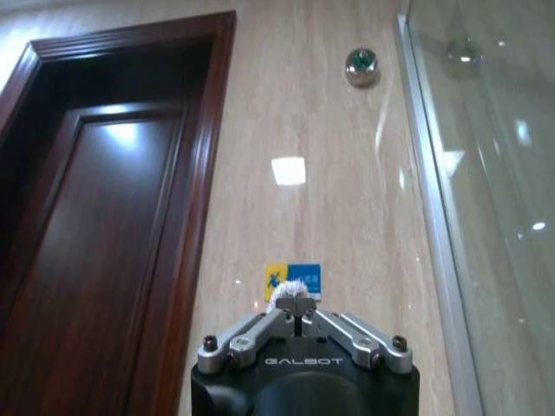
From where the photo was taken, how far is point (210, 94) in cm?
82.9

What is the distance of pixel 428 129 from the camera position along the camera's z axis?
0.651 meters

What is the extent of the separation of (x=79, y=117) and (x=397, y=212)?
1.138 metres

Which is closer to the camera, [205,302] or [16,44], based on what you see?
[205,302]

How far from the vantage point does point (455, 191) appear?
58.0 cm

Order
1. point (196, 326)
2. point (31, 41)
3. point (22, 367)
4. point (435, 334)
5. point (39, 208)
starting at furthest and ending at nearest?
1. point (31, 41)
2. point (39, 208)
3. point (22, 367)
4. point (196, 326)
5. point (435, 334)

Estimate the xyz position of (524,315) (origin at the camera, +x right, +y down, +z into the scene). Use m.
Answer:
(0.428, 0.136, 0.484)

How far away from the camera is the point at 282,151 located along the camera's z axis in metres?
0.732

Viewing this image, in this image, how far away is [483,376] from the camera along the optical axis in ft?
1.489

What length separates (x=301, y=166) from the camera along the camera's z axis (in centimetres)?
70.6

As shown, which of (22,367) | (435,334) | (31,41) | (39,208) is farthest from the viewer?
(31,41)

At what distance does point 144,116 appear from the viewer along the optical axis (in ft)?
3.254

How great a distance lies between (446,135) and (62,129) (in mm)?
1265

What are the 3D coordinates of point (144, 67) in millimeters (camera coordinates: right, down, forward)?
(-498, -397, 990)

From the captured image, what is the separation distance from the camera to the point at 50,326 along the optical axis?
75.3cm

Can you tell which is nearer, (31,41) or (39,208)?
(39,208)

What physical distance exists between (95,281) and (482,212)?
3.184 ft

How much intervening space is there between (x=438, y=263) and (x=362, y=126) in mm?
322

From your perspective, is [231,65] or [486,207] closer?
[486,207]

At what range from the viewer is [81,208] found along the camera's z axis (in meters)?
0.875

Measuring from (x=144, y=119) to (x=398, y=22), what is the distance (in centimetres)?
87.5

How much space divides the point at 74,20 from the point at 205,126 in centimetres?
79.8

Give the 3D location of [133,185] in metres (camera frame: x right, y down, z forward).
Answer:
(-0.479, -0.068, 0.882)
